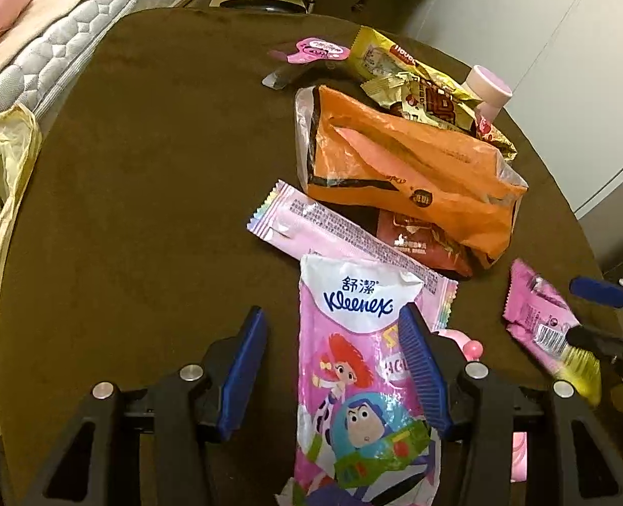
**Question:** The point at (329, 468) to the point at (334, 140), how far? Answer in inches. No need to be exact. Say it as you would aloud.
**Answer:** six inches

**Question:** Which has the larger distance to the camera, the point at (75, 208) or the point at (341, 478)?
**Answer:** the point at (75, 208)

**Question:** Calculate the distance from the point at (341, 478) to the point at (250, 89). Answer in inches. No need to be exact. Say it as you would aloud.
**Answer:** ten inches

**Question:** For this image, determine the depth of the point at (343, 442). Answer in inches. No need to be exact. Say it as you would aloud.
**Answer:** four inches

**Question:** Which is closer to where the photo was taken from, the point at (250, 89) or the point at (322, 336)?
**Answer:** the point at (322, 336)

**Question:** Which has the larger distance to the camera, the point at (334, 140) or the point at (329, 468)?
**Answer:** the point at (334, 140)

